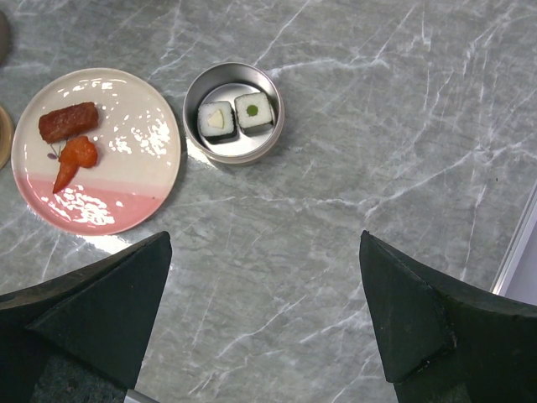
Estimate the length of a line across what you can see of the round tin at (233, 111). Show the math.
Real size ≈ 11.8 cm
Opposite edges: (233, 63), (233, 164)
Size in pixels = 164 - 63 = 101 px
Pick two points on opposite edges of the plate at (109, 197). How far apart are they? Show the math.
Real size ≈ 20.7 cm
Opposite edges: (96, 69), (96, 234)
Size in pixels = 234 - 69 = 165 px
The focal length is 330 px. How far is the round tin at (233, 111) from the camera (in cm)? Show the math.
Distance from the camera = focal length × real size / size in pixels = 330 × 11.8 / 101 = 38.6 cm
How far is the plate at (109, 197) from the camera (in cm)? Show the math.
Distance from the camera = focal length × real size / size in pixels = 330 × 20.7 / 165 = 41.4 cm
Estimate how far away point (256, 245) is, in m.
0.412
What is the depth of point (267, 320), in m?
0.406
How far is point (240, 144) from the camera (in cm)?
41.5
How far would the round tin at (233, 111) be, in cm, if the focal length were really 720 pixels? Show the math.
Distance from the camera = focal length × real size / size in pixels = 720 × 11.8 / 101 = 84.1 cm
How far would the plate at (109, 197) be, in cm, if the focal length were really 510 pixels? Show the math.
Distance from the camera = focal length × real size / size in pixels = 510 × 20.7 / 165 = 64.0 cm
